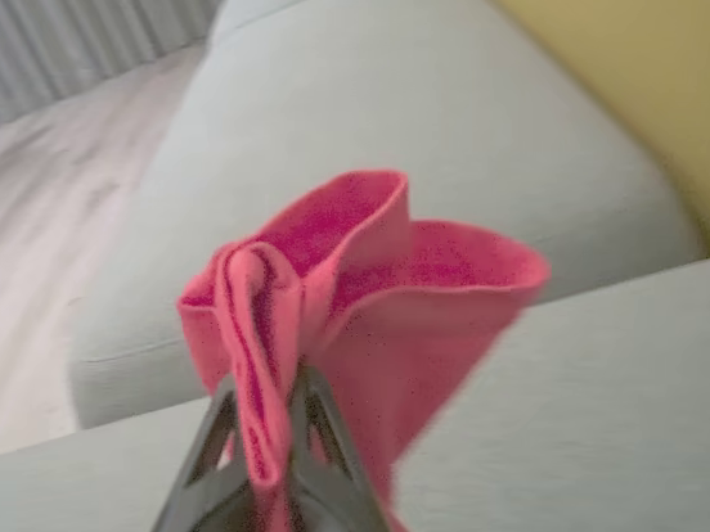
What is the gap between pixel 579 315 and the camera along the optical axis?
0.351 metres

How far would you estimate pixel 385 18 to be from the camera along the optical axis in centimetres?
104.6

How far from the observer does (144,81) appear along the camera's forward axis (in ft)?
10.102

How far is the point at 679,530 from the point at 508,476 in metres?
0.064

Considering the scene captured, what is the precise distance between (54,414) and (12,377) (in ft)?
0.741

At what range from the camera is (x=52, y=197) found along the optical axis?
2096 millimetres

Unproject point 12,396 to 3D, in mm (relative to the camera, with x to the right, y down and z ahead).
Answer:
(-674, 253, 1152)

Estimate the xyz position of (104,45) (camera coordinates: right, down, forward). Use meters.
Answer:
(-1.358, -1.201, 3.424)

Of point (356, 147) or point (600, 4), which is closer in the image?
point (356, 147)

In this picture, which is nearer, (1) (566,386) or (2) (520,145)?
(1) (566,386)

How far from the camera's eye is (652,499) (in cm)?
24.6

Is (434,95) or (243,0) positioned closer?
(434,95)

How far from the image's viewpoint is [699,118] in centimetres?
56.5

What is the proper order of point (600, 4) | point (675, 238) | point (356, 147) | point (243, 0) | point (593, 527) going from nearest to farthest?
point (593, 527) → point (675, 238) → point (356, 147) → point (600, 4) → point (243, 0)

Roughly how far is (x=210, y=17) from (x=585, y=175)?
3.285 meters

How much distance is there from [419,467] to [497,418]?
0.145ft

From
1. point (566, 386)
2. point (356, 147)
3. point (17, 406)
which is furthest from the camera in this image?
point (17, 406)

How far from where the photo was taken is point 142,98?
111.17 inches

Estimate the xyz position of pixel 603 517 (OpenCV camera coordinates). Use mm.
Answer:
(94, 95, 245)

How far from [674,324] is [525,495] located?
4.98 inches

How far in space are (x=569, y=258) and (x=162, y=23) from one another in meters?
3.397

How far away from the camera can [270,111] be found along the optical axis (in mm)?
832

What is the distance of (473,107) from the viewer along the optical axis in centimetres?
66.6
